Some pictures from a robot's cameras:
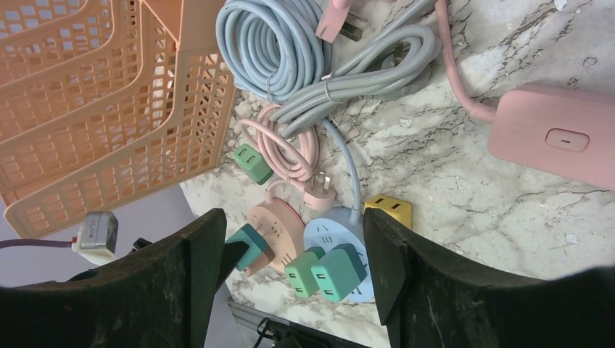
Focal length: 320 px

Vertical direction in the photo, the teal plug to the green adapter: down.
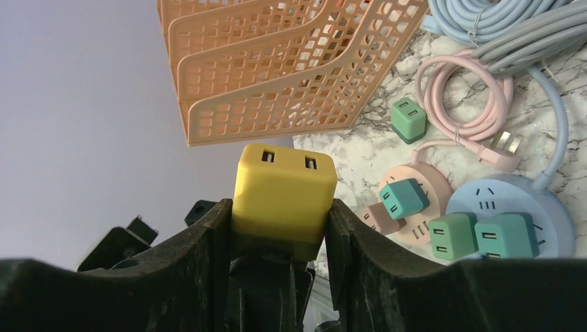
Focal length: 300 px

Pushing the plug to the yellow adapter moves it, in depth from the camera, closer
